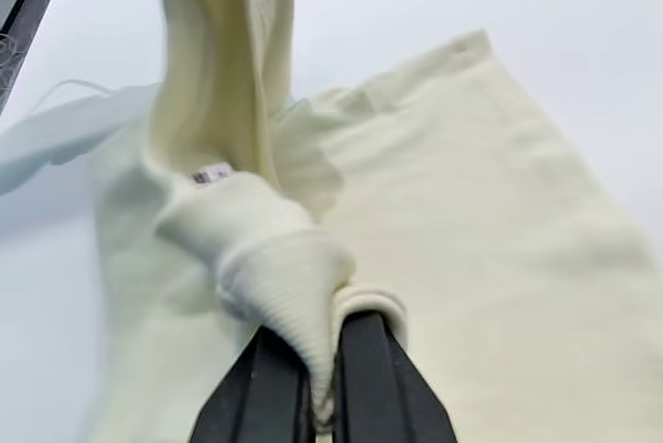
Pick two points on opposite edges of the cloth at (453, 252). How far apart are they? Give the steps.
Actual size ≈ 27.7 cm
Opposite edges: (102, 252), (649, 252)
Apparent size = 649 - 102 = 547 px
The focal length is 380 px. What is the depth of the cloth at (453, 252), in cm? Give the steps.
Distance from the camera = focal length · actual size / apparent size = 380 · 27.7 / 547 = 19.2 cm
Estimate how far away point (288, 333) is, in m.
0.069
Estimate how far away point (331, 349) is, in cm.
6.9
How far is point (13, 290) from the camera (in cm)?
23.3
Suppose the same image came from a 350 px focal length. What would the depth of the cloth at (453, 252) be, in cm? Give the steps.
Distance from the camera = focal length · actual size / apparent size = 350 · 27.7 / 547 = 17.7 cm
